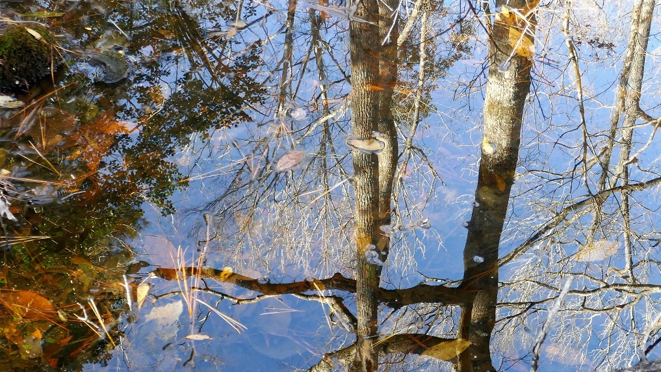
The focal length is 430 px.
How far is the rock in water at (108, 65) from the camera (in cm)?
302.9
